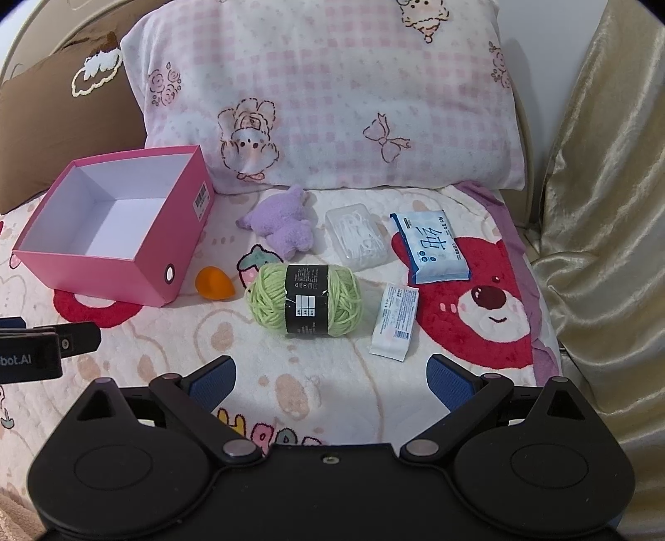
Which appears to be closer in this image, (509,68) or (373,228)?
(373,228)

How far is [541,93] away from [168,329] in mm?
882

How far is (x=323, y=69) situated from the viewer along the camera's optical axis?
37.2 centimetres

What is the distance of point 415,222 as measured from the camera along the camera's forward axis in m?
0.421

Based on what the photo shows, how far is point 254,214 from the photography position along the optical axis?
0.407m

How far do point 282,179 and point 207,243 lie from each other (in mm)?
148

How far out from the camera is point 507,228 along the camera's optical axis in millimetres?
434

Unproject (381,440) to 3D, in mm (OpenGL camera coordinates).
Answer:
(51, -151, -279)

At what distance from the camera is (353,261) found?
0.384 meters

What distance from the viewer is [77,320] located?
335 mm

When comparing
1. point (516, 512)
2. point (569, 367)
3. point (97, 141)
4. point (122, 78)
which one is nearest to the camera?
point (516, 512)

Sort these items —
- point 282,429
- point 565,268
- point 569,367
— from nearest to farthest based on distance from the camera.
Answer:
point 282,429 → point 569,367 → point 565,268

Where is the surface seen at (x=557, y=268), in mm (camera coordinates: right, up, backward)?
(553, 50, -606)

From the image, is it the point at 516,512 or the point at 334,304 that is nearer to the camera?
the point at 516,512

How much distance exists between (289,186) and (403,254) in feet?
0.663

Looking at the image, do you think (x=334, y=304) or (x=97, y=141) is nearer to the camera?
(x=334, y=304)

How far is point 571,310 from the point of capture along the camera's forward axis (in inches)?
21.37

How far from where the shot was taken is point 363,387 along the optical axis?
1.027ft

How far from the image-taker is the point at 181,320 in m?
0.350

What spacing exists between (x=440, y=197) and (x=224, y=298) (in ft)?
1.197

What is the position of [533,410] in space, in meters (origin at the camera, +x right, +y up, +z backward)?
(0.053, -0.032, -0.064)

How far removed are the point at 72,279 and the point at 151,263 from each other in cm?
16.6

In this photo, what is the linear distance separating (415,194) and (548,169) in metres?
0.503
